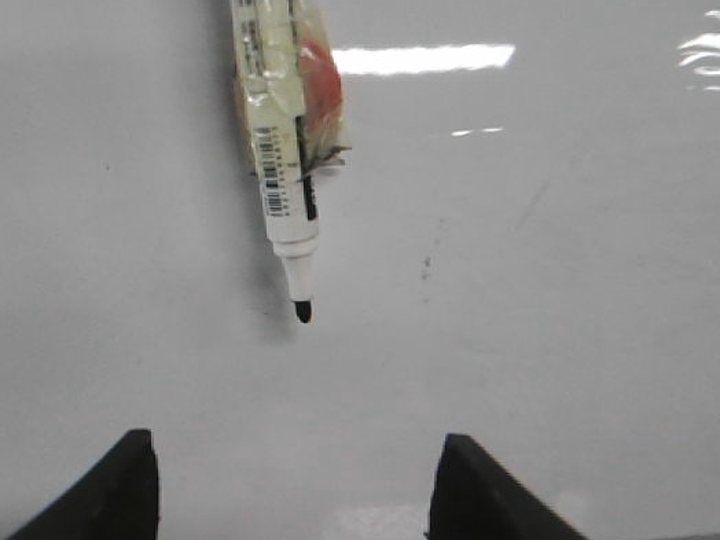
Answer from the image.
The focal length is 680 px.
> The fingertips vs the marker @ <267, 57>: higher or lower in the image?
lower
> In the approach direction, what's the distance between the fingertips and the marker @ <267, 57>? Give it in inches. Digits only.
3.2
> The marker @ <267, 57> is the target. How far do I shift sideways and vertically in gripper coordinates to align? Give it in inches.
0.2 left; 2.6 up
